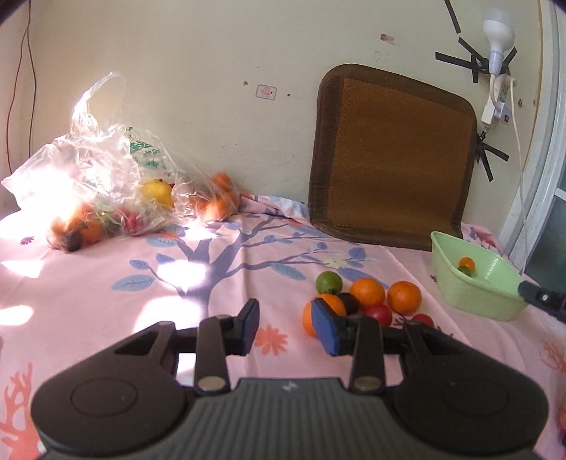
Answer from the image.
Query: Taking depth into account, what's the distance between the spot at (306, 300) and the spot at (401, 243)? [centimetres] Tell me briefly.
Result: That's roughly 28.3 cm.
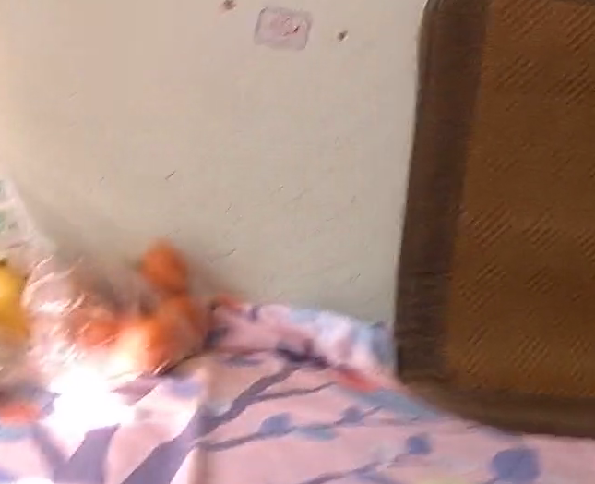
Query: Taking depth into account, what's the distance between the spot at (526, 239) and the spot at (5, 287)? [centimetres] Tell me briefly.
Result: That's roughly 33.6 cm.
